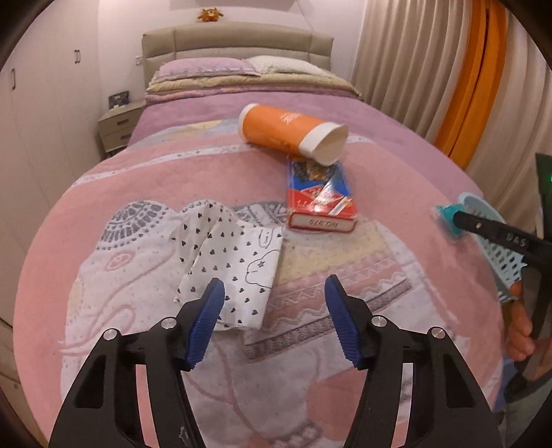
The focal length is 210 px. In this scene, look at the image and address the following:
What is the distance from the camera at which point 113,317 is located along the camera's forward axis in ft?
0.359

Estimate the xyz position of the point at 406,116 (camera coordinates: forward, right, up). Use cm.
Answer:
(159.0, 129.8, 111.5)

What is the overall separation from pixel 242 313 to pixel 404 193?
24.2cm

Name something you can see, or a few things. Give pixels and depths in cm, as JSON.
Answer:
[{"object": "heart-print wrapper", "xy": [229, 262], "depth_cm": 14.9}]

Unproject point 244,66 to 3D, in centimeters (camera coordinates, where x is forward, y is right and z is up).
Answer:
(118.3, -22.5, 116.5)

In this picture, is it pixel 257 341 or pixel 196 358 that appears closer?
pixel 196 358

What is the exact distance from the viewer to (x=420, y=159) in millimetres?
831

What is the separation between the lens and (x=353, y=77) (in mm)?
2052

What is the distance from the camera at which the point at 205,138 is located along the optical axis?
264 mm

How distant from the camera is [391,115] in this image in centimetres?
178.5

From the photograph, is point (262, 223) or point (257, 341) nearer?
point (257, 341)

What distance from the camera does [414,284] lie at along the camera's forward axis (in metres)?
0.154

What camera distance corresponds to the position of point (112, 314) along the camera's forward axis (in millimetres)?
111

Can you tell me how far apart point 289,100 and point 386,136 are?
2.028 feet

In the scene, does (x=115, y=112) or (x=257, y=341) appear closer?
(x=257, y=341)

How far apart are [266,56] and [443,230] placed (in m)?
1.833

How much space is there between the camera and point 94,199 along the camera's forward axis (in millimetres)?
170

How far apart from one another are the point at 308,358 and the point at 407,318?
0.086m
